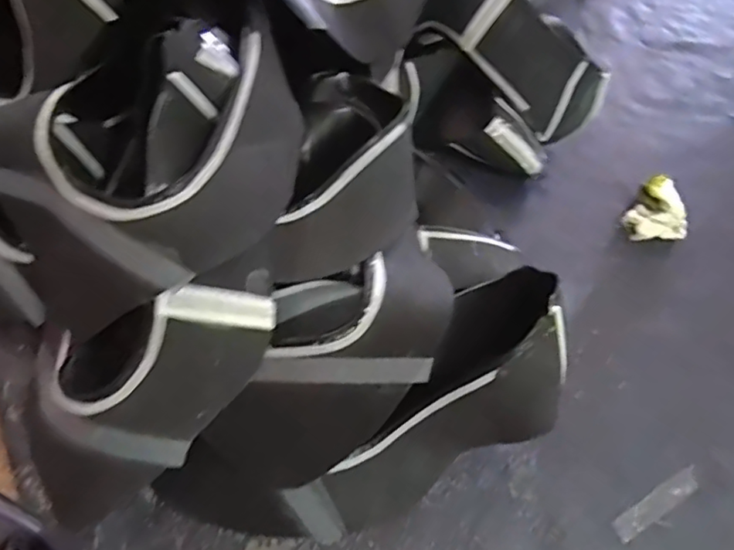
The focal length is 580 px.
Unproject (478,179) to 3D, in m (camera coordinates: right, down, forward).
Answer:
(0.101, -0.086, 0.523)

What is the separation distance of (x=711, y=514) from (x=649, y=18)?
1.816ft

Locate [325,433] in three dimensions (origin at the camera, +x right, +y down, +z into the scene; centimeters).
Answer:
(-2.5, 9.5, 34.5)

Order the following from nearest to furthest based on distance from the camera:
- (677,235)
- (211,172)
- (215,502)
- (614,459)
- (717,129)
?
(211,172)
(215,502)
(614,459)
(677,235)
(717,129)

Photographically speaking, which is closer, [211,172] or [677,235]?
[211,172]

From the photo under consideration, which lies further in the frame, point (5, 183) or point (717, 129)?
point (717, 129)

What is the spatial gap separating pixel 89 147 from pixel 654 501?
44.1 cm

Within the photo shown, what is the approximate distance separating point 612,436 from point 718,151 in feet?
1.074

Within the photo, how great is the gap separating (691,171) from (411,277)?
0.353 metres

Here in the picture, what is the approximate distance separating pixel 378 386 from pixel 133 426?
5.33 inches

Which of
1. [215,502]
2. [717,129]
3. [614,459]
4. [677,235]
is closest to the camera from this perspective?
[215,502]

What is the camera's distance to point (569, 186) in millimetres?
535

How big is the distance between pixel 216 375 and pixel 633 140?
462mm

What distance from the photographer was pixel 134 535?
13.86 inches

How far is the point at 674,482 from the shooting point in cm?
40.1

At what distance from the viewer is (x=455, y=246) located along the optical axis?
0.419 meters

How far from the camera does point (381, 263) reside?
0.360m

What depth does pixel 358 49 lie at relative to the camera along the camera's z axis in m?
0.420

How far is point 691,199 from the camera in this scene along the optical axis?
53.0cm

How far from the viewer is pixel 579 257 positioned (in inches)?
19.63

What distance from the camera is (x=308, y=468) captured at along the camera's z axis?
0.353 meters

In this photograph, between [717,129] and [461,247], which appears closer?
[461,247]

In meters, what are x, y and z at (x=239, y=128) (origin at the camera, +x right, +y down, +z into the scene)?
(-0.073, -0.084, 0.331)
